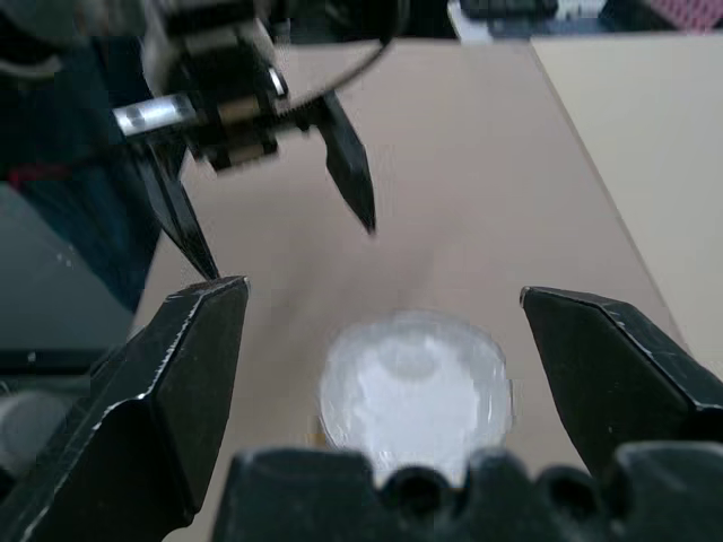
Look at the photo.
What's the depth of pixel (534, 333) in this frame?

103 millimeters

Depth reading at pixel (158, 507)?

63 millimeters

I'm wondering how far pixel (568, 325) is from pixel (215, 28).

186 millimeters

Camera-to-pixel (164, 44) range?

189 millimeters

